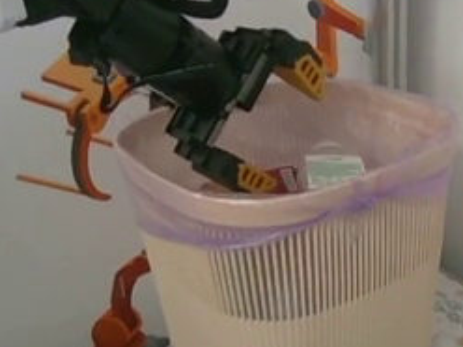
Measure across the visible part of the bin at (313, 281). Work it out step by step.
True span ~ 23.9 cm
Opposite edges: (165, 318), (441, 250)
Apparent span = sqrt((441 - 165)**2 + (318 - 250)**2) = 284 px
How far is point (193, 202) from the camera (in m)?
0.500
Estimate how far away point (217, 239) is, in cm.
50.4
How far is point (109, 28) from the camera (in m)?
0.485
